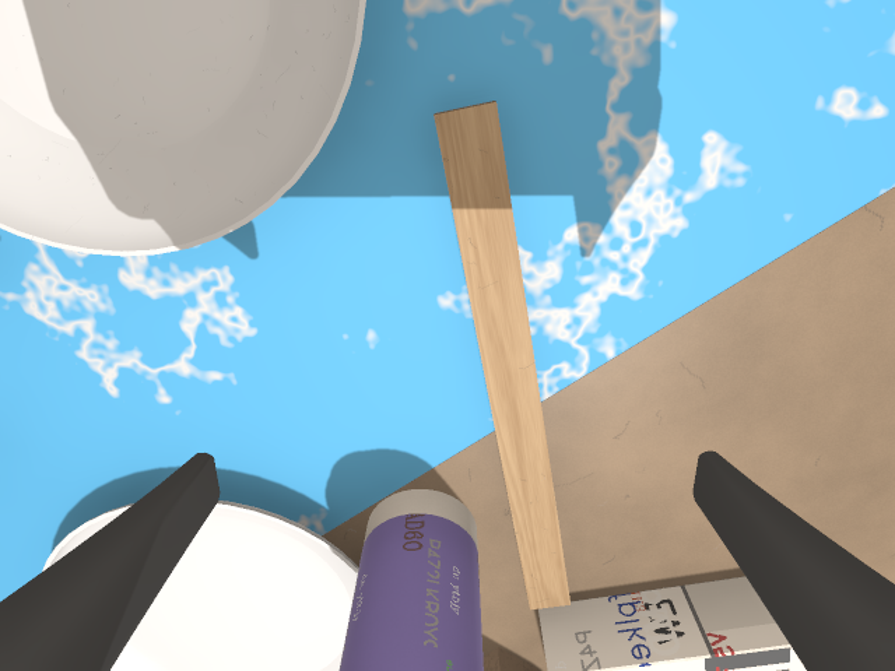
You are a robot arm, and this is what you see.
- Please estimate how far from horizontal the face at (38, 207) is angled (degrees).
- 33°
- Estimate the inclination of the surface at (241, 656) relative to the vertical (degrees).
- 90°
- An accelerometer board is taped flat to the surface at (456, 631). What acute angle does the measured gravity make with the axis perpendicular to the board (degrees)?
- 90°
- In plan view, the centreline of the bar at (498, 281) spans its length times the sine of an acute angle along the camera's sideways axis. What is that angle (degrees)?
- 13°
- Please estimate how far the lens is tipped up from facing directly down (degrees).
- 26°
